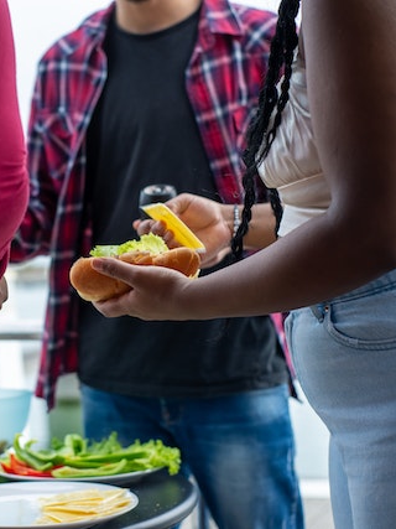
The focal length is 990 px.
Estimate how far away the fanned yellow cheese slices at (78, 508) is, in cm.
153.1
